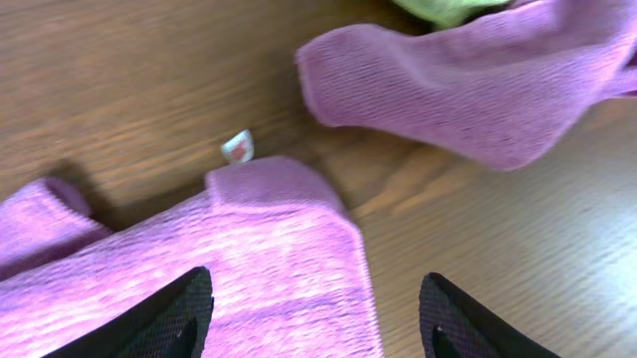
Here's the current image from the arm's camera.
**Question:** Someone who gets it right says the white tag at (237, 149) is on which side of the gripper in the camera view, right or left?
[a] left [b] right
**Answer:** a

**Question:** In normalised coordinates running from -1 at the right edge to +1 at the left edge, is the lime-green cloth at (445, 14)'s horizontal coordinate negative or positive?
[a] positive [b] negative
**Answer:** b

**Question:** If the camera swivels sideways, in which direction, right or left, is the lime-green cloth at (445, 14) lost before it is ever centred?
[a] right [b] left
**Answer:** b

